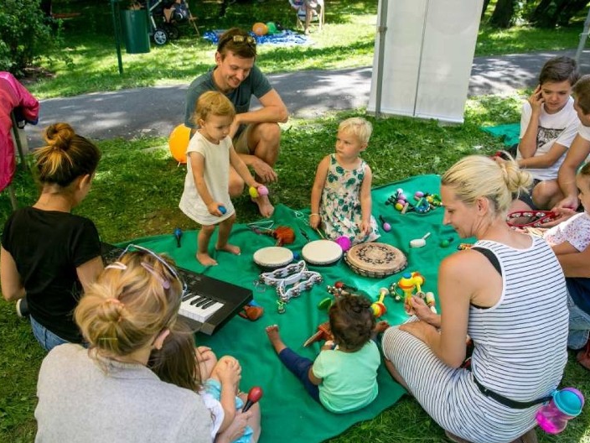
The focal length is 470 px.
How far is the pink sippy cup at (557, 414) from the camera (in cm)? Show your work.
Opposite edges: (579, 390), (541, 429)
Physical size ≈ 26.0 cm
Size in the image = sqrt((579 - 541)^2 + (429 - 390)^2) = 54 px
Distance from the camera = focal length * physical size / size in the image = 470 * 26.0 / 54 = 226.3 cm
